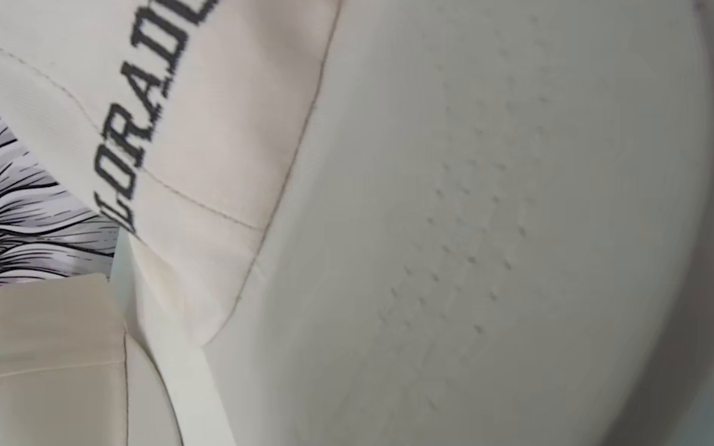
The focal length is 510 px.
Answer this for the image: the spot at (62, 160) closer to the camera than the spot at (240, 19)? Yes or no? -> no
Which of the spot at (153, 185) and the spot at (56, 411) is at the front, depth-wise? Answer in a sentence. -> That's the spot at (153, 185).
depth of the spot at (314, 164)
I need it in millimetres. Answer in a sentence. -> The depth is 116 millimetres.
